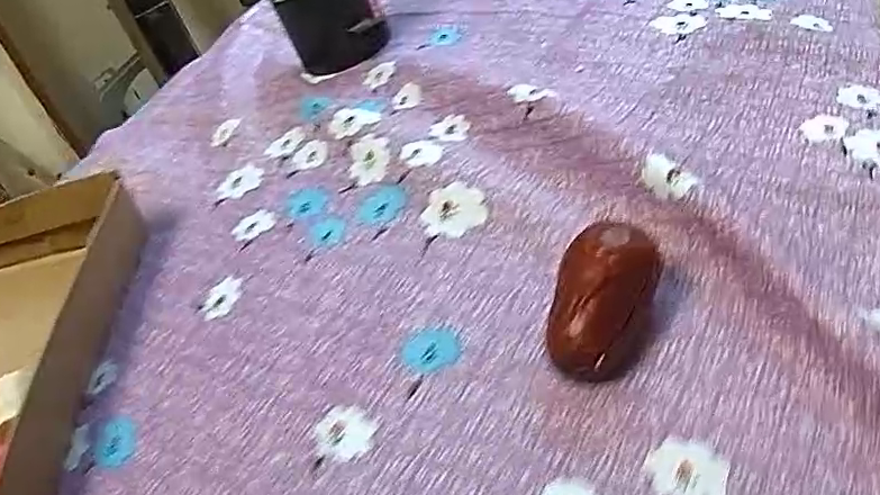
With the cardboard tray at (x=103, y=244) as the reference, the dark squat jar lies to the right in the picture.
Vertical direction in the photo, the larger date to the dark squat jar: up.
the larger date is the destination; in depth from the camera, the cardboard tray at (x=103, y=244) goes closer
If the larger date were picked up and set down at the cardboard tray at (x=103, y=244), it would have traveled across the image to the left.
